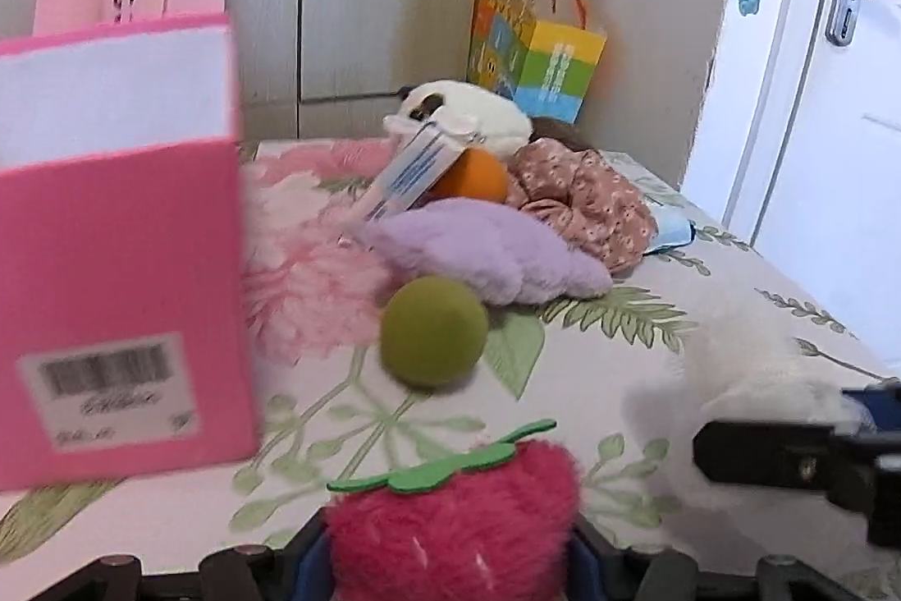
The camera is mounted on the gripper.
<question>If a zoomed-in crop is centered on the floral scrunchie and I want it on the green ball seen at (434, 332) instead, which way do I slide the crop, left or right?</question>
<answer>left</answer>
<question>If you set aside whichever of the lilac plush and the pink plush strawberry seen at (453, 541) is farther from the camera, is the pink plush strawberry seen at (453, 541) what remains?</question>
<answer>yes</answer>
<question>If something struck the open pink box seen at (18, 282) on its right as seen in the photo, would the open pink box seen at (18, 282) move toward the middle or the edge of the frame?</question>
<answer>the edge</answer>
